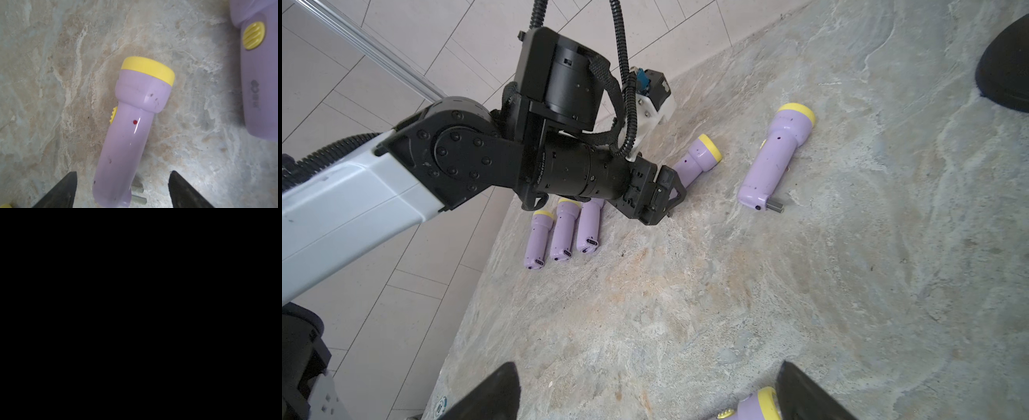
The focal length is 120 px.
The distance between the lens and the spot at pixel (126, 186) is 93 millimeters.
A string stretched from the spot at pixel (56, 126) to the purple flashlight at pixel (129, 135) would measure 99 millimeters.
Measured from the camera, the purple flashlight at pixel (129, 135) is 91 millimeters away.
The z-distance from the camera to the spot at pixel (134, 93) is 90 millimeters.
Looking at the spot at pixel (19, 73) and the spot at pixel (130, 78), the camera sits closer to the spot at pixel (130, 78).
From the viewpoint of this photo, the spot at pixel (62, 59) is 130 millimeters away.
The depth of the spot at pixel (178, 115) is 122 millimeters.
